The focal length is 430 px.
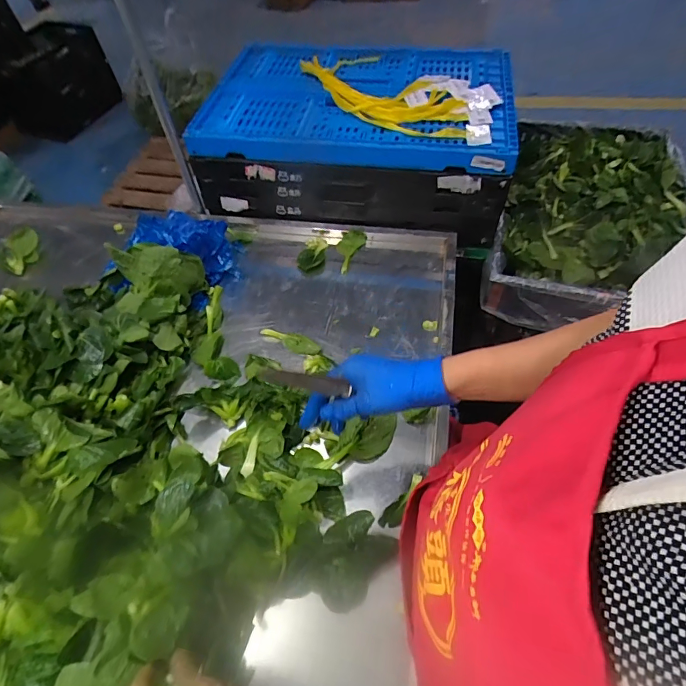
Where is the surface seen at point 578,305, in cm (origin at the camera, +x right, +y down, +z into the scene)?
(42.3, -6.7, 76.9)

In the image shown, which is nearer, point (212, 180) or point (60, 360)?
point (60, 360)

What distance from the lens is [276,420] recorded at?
62.1 cm

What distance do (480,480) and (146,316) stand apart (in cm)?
56.3

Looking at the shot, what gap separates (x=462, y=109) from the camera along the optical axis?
0.730 meters

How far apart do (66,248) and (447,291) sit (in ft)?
2.508

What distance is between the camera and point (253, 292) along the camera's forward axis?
0.788 metres

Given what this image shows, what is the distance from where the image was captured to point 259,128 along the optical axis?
2.548 ft

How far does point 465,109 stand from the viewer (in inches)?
28.74

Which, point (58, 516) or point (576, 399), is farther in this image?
point (58, 516)

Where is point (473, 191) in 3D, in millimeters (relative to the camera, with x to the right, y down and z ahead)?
(222, -258, 730)

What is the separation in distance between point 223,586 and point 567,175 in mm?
891

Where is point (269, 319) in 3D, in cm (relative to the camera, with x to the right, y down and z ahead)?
(-13.0, -4.2, 75.5)

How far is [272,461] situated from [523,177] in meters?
0.761

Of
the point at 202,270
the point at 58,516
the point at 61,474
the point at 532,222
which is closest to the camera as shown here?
the point at 58,516

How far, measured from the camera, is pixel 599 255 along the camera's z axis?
77.2 centimetres

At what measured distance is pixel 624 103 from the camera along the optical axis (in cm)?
202.5

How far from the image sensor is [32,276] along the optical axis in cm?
83.6

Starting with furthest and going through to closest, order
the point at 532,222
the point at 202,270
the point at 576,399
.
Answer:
the point at 532,222
the point at 202,270
the point at 576,399

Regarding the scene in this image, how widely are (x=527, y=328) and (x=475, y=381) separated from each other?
0.481 metres

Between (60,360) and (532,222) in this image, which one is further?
(532,222)

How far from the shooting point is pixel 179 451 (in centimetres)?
53.7

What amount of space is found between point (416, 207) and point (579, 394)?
60.5cm
